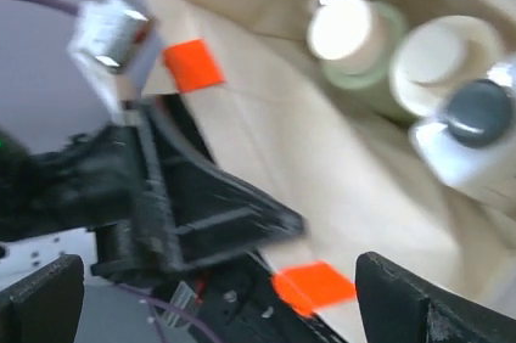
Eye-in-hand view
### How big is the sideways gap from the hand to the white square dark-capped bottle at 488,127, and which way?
The TCP must translate sideways to align with the white square dark-capped bottle at 488,127, by 138 millimetres right.

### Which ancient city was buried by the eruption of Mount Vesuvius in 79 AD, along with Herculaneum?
Pompeii

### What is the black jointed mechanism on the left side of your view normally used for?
Gripping and moving objects

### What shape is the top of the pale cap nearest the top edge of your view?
The top of that cap is round.

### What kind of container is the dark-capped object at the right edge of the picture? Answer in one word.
Bottle

